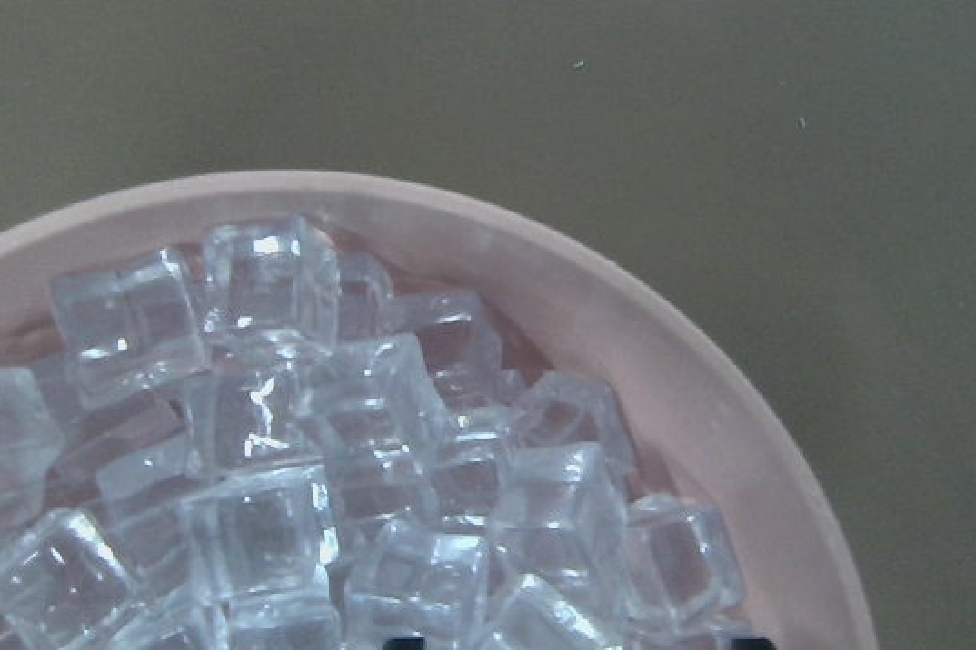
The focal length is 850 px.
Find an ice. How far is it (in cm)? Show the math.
Location: (418, 583)
Edges: (346, 585), (484, 593)
Span in pixels = sqrt((484 - 346)**2 + (593 - 585)**2) = 138 px
Real span ~ 2.8 cm
Depth = focal length * real span / span in pixels = 850 * 2.8 / 138 = 17.2 cm
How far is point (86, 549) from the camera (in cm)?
16.5
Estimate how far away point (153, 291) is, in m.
0.160
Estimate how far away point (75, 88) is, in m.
0.232
